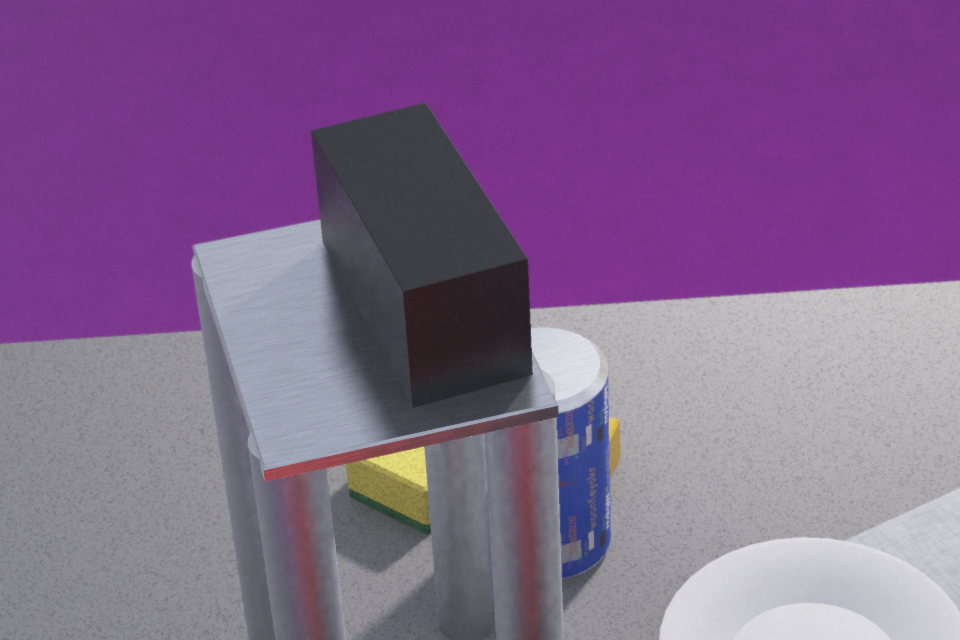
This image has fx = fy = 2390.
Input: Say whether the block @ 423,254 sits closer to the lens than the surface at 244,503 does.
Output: yes
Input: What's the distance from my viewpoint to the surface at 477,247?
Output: 94.2 cm
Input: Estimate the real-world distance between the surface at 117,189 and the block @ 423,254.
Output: 206.8 cm
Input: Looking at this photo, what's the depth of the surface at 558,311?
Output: 141.6 cm
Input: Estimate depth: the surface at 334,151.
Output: 99.8 cm
